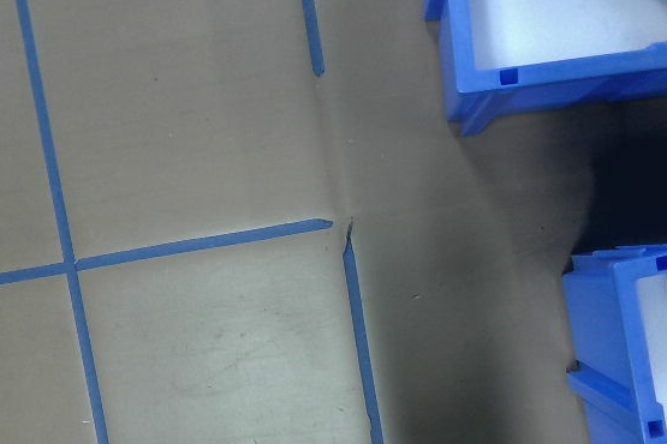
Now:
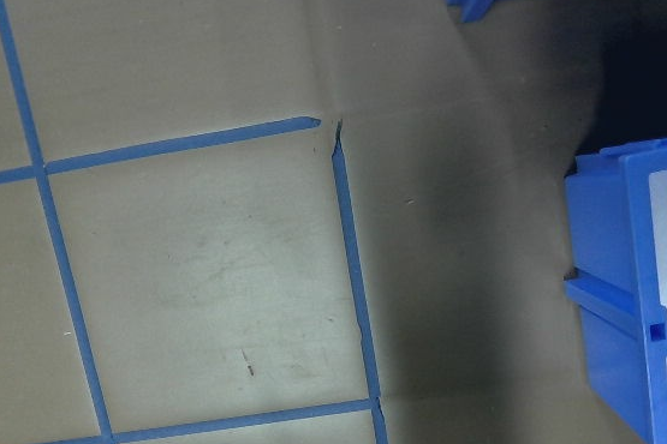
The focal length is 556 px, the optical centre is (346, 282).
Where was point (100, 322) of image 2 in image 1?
[118, 410]
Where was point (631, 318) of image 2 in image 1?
[630, 414]
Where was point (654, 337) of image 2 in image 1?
[652, 434]
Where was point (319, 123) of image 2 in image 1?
[331, 224]
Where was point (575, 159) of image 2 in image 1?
[571, 258]
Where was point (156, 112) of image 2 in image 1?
[181, 214]
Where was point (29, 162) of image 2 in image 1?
[61, 259]
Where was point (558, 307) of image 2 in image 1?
[561, 398]
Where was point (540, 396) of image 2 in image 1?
out of view
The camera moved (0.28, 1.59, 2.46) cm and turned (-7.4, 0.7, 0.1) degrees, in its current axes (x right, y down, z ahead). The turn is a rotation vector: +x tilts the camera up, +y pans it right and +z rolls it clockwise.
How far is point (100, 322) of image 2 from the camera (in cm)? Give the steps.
Same point in image 1: (118, 410)
Lens distortion: small
Corrected for the turn = (118, 410) rotated by (7.4, -0.7, -0.1) degrees = (115, 337)
Shift in x = 115 - 100 = 15 px
Pixels from centre = 115 - 346 = -231 px
Depth = (focal length · move right - pixels from centre · move ahead) / shift = (556 · 0.28 - (-231) · 2.46) / 15 = (155.68 - (-568.26)) / 15 = 723.94 / 15 = 48.3 cm
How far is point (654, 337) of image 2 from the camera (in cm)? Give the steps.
Same point in image 1: (652, 434)
Lens distortion: small
Corrected for the turn = (652, 434) rotated by (7.4, -0.7, -0.1) degrees = (636, 358)
Shift in y = 358 - 337 = 21 px
Pixels from centre = 358 - 282 = 76 px
Depth = (focal length · move down - pixels from centre · move ahead) / shift = (556 · 1.59 - 76 · 2.46) / 21 = (884.04 - 186.96) / 21 = 697.08 / 21 = 33.2 cm
